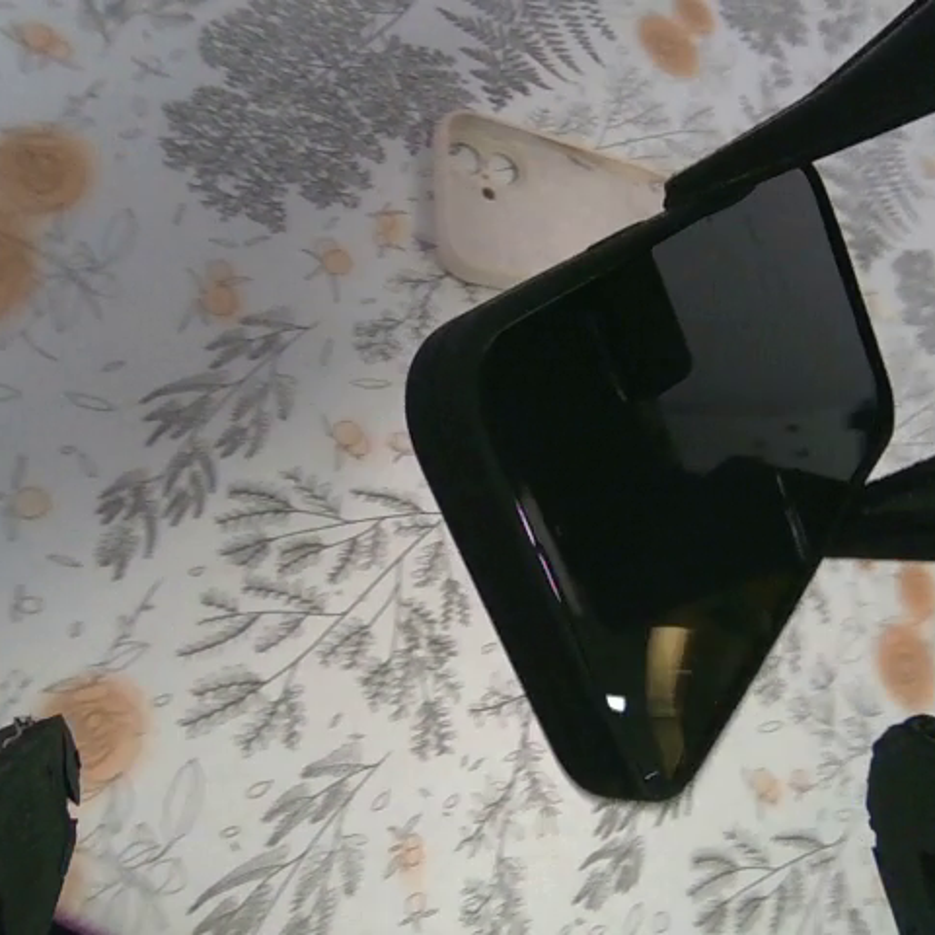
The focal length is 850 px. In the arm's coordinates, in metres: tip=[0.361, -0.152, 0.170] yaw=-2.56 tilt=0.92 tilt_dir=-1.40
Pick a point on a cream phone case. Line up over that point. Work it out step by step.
Cream phone case: at (538, 195)
Where the gripper would land: (200, 787)
Gap right in the picture ≈ 0.116 m
Gap up in the picture ≈ 0.237 m
Picture right, in the arm's axes = (cos(yaw), sin(yaw)) = (cos(-2.56), sin(-2.56)) = (-0.836, -0.549)
Picture up, in the arm's axes = (-sin(yaw), cos(yaw)) = (0.549, -0.836)
Move = gap right · picture right + gap up · picture up = 0.116 · (-0.836, -0.549) + 0.237 · (0.549, -0.836) = (0.033, -0.262) m
New position = tip + move = (0.361, -0.152) + (0.033, -0.262) = (0.394, -0.414) m
Distance to move = √(0.033² + (-0.262)²) = 0.264 m
Lined up before the move (within 0.02 m)? 0.264 ≥ 0.02, so no
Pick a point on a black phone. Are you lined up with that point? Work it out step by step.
Black phone: at (647, 404)
Where the gripper would land: (200, 787)
Gap right in the picture ≈ 0.039 m
Gap up in the picture ≈ 0.058 m
Picture right, in the arm's axes = (cos(yaw), sin(yaw)) = (cos(-2.56), sin(-2.56)) = (-0.836, -0.549)
Picture up, in the arm's axes = (-sin(yaw), cos(yaw)) = (0.549, -0.836)
Move = gap right · picture right + gap up · picture up = 0.039 · (-0.836, -0.549) + 0.058 · (0.549, -0.836) = (-0.001, -0.070) m
New position = tip + move = (0.361, -0.152) + (-0.001, -0.070) = (0.360, -0.222) m
Distance to move = √((-0.001)² + (-0.070)²) = 0.070 m
Lined up (within 0.02 m)? 0.070 ≥ 0.02, so no
